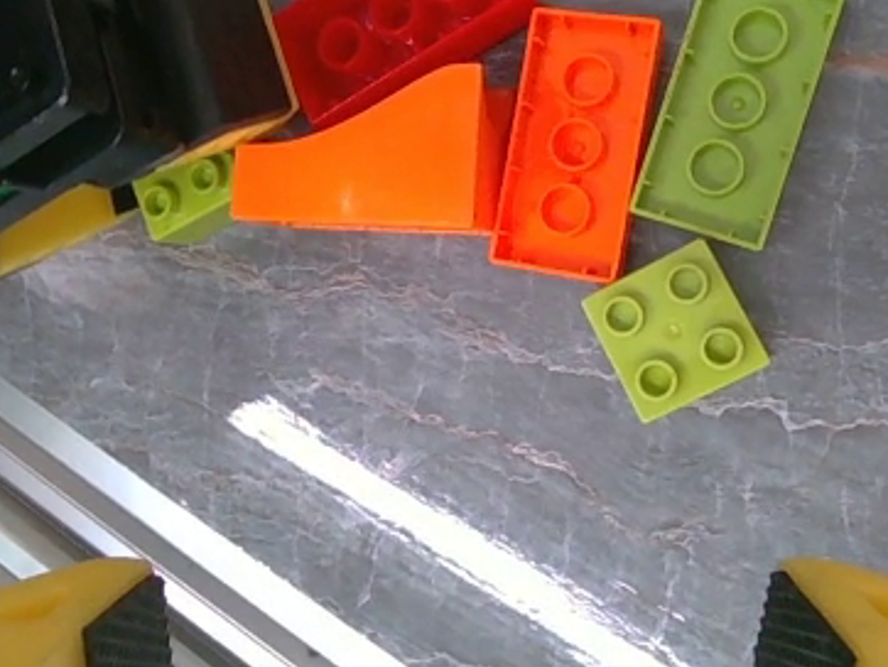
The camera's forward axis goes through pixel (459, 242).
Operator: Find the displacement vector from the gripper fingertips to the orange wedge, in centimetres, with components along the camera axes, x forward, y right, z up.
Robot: (13.4, -2.0, 5.3)
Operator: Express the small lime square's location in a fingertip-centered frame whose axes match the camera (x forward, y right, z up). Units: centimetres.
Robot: (12.2, 4.8, 1.6)
